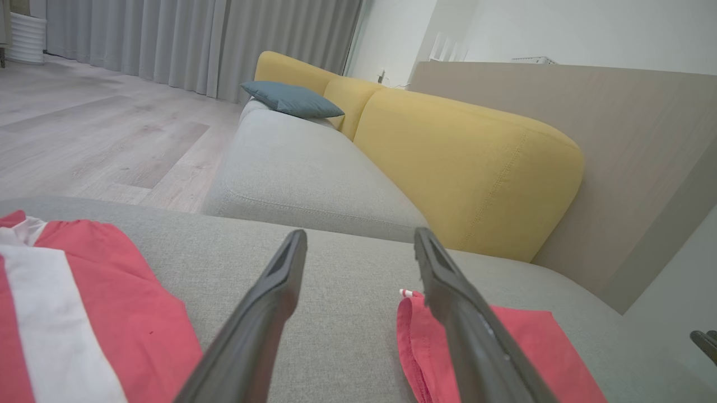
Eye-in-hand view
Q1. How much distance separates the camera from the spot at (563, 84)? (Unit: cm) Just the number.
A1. 84.6

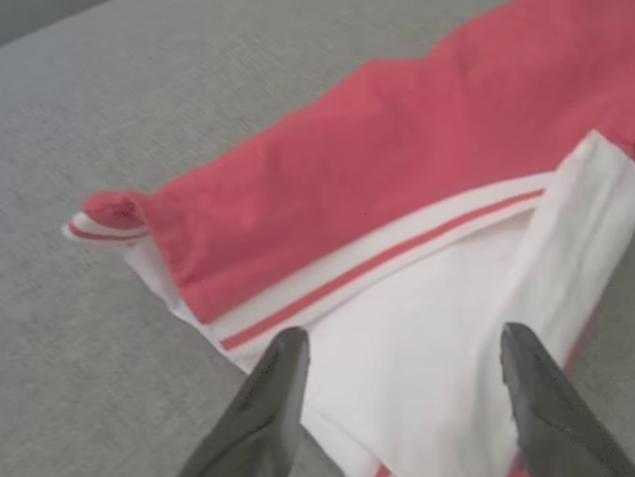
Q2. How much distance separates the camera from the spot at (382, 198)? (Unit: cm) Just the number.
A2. 17.8

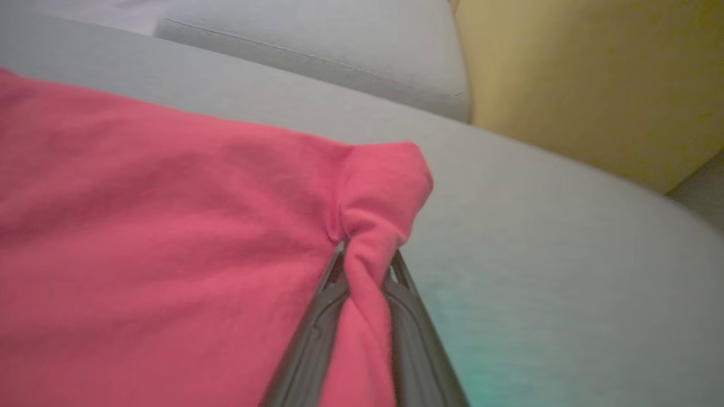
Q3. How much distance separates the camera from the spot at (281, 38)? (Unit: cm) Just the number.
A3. 42.3

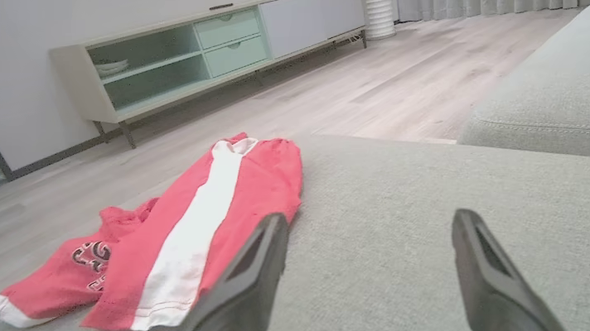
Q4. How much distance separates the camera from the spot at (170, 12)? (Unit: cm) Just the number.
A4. 251.4

